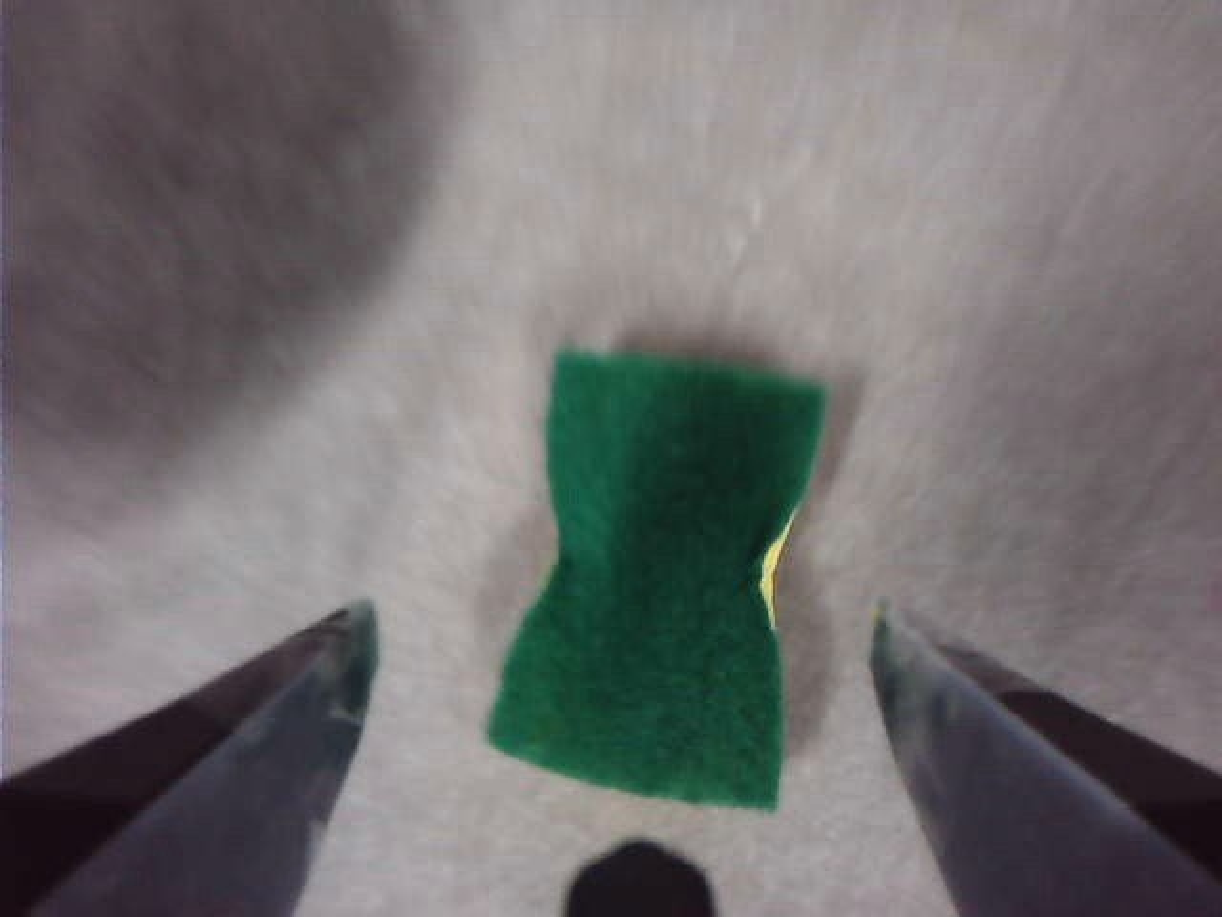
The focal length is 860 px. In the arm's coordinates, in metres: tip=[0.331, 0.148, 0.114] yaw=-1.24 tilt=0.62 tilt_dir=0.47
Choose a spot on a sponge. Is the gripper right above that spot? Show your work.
Sponge: pixel (661, 575)
Where the gripper would land: (649, 638)
Gap right in the image ~ 0.003 m
Gap up in the image ~ 0.015 m
Image right, in the arm's axes = (cos(yaw), sin(yaw)) = (cos(-1.24), sin(-1.24)) = (0.325, -0.946)
Image up, in the arm's axes = (-sin(yaw), cos(yaw)) = (0.946, 0.325)
Move = gap right * image right + gap up * image up = 0.003 * (0.325, -0.946) + 0.015 * (0.946, 0.325) = (0.015, 0.002) m
New position = tip + move = (0.331, 0.148) + (0.015, 0.002) = (0.346, 0.150) m
Length of the move = sqrt(0.015**2 + 0.002**2) = 0.015 m
Lined up (within 0.02 m)? 0.015 < 0.02, so yes
